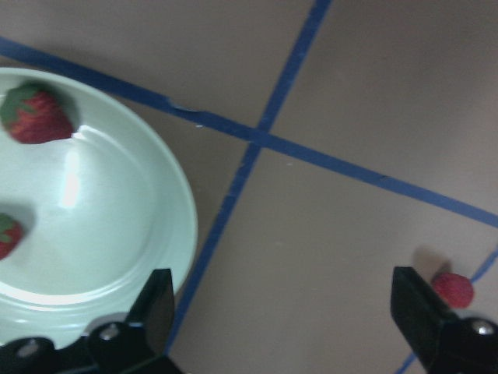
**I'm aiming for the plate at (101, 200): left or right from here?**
left

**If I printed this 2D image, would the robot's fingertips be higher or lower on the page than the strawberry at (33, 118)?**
lower

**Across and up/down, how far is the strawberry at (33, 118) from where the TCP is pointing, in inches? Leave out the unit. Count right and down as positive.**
-5.4, -2.6

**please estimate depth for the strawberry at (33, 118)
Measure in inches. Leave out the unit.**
8.0

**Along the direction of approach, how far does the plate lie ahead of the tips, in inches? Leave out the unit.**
3.5

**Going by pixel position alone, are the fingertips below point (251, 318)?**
no

